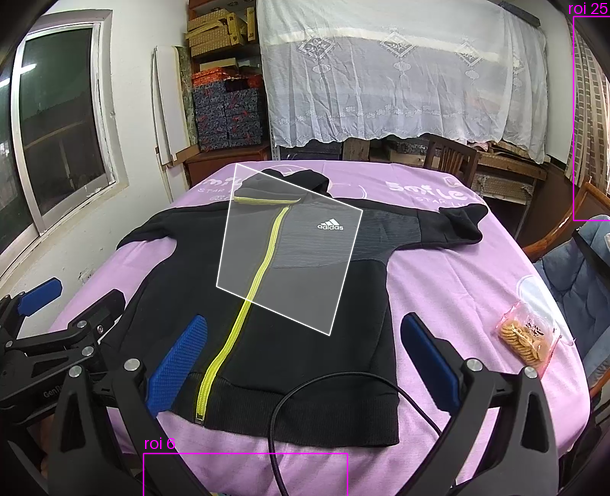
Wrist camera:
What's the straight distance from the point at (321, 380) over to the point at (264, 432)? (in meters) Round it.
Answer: 0.07 meters
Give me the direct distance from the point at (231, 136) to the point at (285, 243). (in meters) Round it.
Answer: 1.42 meters
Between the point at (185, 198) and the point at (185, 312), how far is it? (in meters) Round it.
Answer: 0.46 meters
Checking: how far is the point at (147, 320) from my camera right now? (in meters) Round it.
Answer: 0.25 meters
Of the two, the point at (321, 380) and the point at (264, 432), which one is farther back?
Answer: the point at (321, 380)
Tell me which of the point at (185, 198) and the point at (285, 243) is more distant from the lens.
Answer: the point at (185, 198)
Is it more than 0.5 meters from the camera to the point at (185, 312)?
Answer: nope
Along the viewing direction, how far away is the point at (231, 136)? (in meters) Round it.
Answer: 1.46 meters
